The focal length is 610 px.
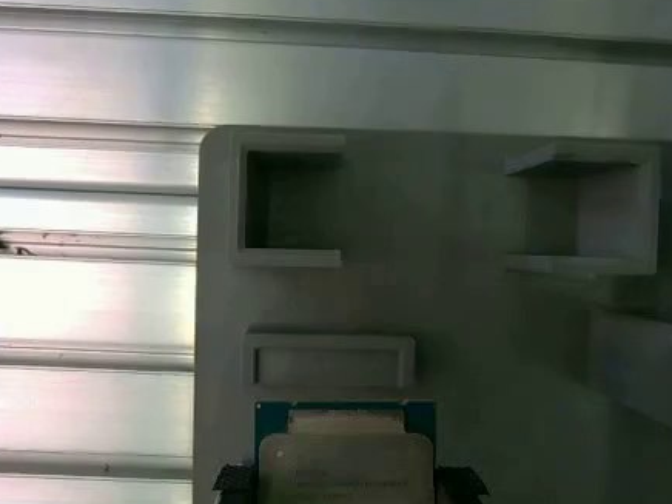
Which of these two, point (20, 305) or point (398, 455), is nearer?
point (398, 455)

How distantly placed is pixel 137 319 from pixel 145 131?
67 millimetres

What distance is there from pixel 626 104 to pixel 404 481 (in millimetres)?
163

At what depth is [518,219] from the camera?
218 mm

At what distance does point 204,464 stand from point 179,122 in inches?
4.78

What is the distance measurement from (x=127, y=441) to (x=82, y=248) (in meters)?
0.07

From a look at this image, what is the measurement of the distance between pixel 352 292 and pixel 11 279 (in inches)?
4.80

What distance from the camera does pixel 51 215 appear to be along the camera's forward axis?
0.21 metres

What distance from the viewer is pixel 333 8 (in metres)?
0.22

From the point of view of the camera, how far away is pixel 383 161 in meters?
0.21

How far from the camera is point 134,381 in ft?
0.71

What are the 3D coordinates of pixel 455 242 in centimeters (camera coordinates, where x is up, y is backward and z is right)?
(0.3, -21.7, 4.2)

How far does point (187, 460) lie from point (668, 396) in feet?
0.52

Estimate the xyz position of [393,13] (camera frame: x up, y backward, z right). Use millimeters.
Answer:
(85, -219, 21)

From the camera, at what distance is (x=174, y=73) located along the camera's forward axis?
214 mm

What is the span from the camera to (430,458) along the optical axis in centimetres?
14.6

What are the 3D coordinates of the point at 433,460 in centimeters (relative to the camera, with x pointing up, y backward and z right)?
(-5.0, -14.7, 2.3)

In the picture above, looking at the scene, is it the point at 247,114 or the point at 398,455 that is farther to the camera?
the point at 247,114

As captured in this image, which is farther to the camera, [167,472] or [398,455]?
[167,472]

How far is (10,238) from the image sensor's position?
8.44 inches

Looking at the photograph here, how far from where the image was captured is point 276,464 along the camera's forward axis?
14.3cm
